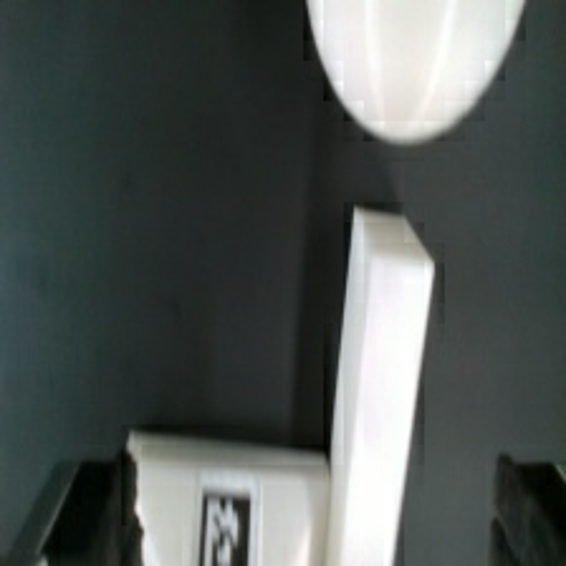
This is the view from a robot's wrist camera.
(1) Measure the surface at (64,89) to the spot @ (380,355), straight line. Roughly is fine.
Solution: 12 cm.
(2) What's the distance to the spot @ (380,355) from the camera position? Roughly is fine.
Solution: 14 cm.
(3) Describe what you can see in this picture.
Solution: A white box with a black-and-white label, a long white block and a smooth, white rounded object are on a dark grey surface, with dark gripper fingers at the lower left and right edges.
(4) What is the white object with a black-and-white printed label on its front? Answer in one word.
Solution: Box
(5) Distance from the surface at (332,152) to the surface at (168,473)? Roughly is fine.
Solution: 10 cm.
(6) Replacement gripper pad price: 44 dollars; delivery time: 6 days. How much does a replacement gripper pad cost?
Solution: 44 dollars
(7) Which has the lower depth value, the surface at (443,516) or the surface at (64,89)?
Solution: The surface at (64,89).
